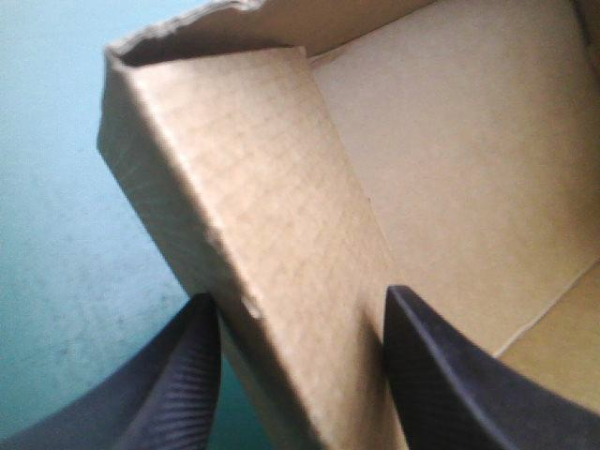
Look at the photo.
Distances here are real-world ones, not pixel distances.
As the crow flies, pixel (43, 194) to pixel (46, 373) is 5 in.
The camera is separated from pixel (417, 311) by 4 in.
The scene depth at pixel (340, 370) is 4 in.
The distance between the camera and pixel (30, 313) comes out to 12 in.
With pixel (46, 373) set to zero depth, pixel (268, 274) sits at -8 in.
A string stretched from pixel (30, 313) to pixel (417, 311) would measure 12 in.
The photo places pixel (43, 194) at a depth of 14 in.
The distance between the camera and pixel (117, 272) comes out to 14 in.
